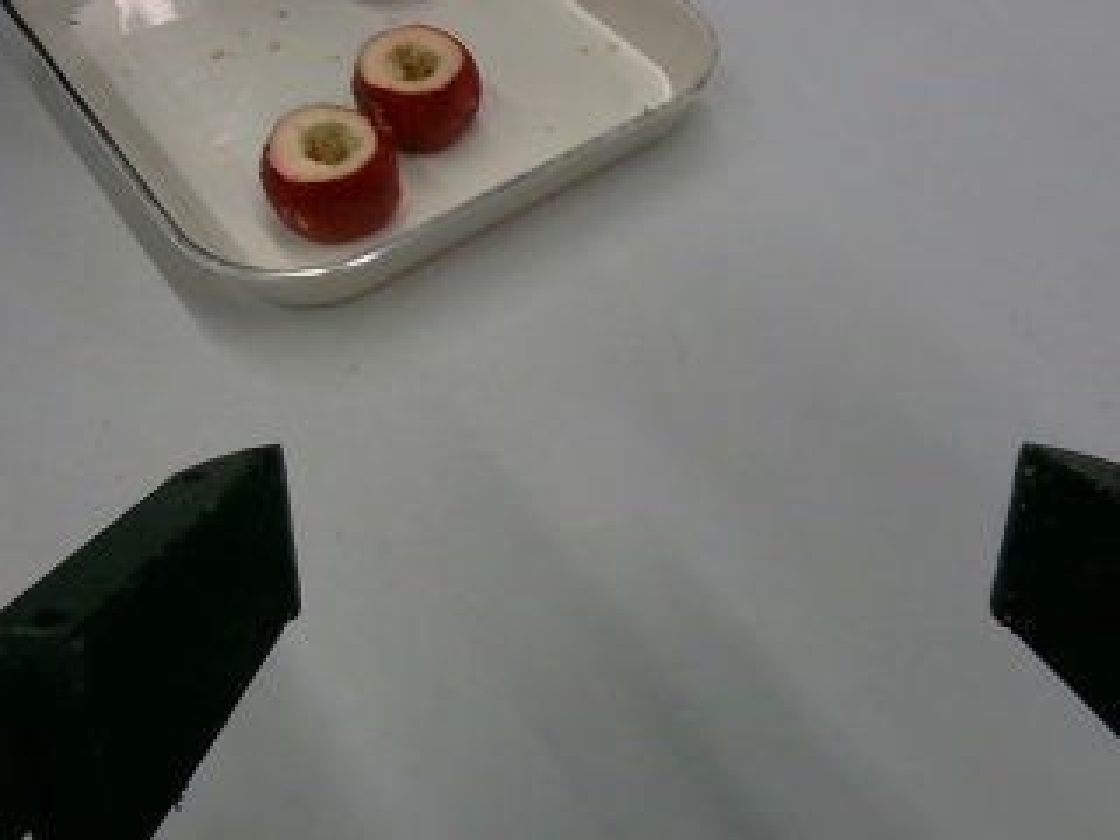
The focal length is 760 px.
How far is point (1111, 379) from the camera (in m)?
0.18
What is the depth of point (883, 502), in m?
0.16
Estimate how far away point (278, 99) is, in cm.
20.2
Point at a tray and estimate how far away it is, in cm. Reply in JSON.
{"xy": [180, 75], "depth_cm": 20.4}
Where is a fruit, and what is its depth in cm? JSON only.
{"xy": [330, 162], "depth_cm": 17.5}
